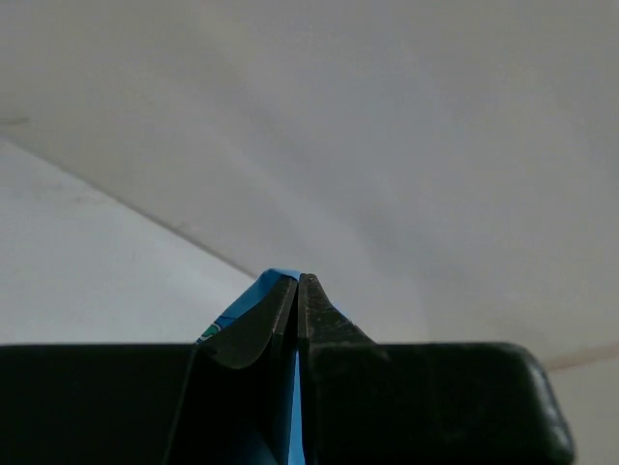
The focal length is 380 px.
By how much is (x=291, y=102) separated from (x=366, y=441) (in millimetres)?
404

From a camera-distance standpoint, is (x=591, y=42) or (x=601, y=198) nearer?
(x=591, y=42)

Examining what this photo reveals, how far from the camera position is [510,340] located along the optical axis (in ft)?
2.547

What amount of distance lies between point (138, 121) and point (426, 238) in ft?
1.337

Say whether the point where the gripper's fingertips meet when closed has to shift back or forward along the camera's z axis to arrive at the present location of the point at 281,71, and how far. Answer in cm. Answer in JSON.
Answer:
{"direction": "forward", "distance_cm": 22.5}

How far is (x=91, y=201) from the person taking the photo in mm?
505

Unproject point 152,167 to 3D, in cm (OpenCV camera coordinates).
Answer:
(-20.3, -9.0, 47.9)

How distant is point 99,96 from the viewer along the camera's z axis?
0.408 m

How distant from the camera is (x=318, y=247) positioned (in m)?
0.583

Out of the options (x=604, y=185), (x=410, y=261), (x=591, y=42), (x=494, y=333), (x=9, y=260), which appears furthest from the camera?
(x=494, y=333)

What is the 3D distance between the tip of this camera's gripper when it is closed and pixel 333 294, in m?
0.537

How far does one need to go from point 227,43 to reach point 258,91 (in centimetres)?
5.4

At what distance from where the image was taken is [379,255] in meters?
0.589

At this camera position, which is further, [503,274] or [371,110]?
[503,274]

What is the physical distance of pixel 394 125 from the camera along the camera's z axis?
1.360ft

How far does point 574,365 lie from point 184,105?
93.2 centimetres

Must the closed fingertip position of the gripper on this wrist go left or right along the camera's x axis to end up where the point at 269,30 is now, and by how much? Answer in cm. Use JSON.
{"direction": "left", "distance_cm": 3.4}

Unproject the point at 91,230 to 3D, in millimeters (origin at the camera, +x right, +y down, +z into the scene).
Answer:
(-287, -10, 488)

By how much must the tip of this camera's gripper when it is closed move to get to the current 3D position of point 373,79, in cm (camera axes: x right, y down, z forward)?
(6.7, -17.4, 22.7)

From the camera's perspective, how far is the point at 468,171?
17.99 inches

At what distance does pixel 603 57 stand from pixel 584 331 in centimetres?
59.1

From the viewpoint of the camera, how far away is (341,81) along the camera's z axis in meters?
0.380

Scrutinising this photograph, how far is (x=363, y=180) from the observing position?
477 mm

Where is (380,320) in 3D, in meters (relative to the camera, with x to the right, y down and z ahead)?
(0.133, 0.160, 0.736)

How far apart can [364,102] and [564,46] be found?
7.38 inches

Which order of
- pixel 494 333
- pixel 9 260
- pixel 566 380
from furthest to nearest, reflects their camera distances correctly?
1. pixel 566 380
2. pixel 494 333
3. pixel 9 260
